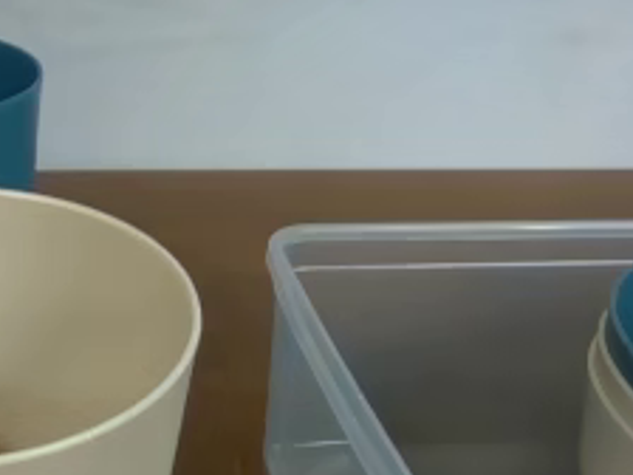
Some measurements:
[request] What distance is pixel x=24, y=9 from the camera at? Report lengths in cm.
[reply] 57 cm
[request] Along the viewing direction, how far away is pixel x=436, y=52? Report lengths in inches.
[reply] 27 in
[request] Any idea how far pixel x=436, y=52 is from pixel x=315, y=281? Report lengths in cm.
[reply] 37 cm
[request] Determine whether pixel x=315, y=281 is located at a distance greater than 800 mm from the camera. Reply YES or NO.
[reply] NO
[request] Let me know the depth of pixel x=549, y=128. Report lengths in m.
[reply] 0.75 m
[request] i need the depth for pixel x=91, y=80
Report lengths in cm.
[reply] 61 cm
